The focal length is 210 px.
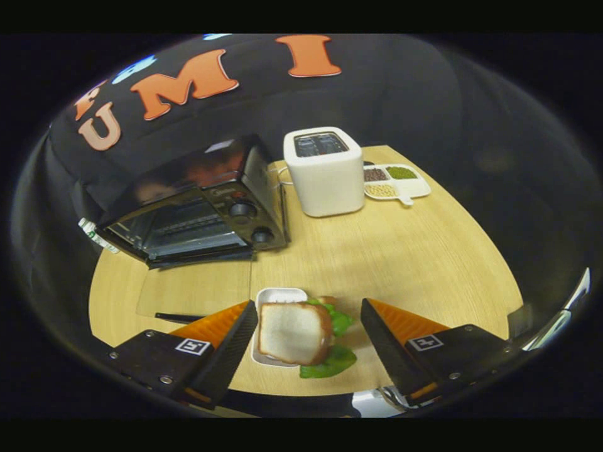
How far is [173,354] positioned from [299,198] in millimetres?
339

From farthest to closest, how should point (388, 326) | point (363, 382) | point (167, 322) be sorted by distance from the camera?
1. point (167, 322)
2. point (363, 382)
3. point (388, 326)

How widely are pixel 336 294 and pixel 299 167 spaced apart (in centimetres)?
23.5

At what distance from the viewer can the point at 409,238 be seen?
335 millimetres

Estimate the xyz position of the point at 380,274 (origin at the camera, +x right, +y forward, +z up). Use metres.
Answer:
(0.128, 0.309, -0.090)

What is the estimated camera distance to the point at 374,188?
0.411m

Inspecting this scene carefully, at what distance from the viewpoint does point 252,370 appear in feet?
0.798

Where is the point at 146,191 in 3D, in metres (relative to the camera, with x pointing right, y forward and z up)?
(-0.277, 0.288, 0.074)

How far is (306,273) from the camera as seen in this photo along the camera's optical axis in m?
0.339

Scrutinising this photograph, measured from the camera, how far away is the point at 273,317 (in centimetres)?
21.7

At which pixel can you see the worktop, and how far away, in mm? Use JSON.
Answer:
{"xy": [402, 250], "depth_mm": 324}

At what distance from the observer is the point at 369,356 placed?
0.739ft

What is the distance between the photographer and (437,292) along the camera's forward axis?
10.36 inches

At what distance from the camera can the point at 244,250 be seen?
0.355 meters

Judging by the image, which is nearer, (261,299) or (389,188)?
(261,299)

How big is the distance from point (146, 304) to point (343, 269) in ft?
1.580

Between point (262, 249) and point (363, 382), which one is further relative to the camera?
point (262, 249)

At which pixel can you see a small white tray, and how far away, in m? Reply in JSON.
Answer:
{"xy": [279, 295], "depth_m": 0.276}

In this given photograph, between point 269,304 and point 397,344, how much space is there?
183mm
